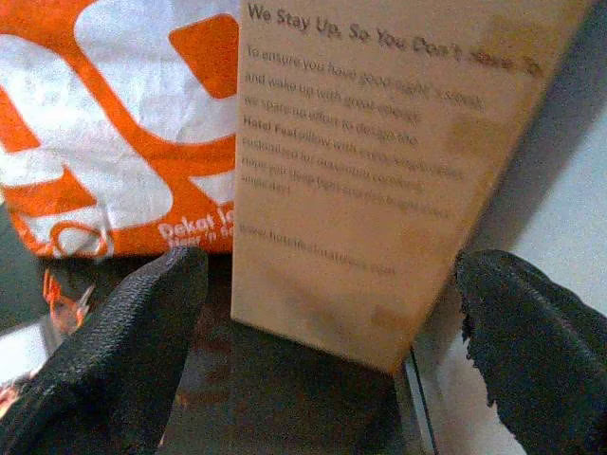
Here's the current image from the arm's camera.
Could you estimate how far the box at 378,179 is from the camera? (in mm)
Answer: Roughly 238 millimeters from the viewpoint.
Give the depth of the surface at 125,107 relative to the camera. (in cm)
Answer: Roughly 30.7 centimeters from the viewpoint.
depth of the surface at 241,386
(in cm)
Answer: Looks like 32.7 centimeters.
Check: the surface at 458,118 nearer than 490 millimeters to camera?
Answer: yes
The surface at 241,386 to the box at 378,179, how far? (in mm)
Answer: approx 213 millimeters
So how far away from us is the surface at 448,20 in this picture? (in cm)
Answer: 18.4 centimeters, roughly.
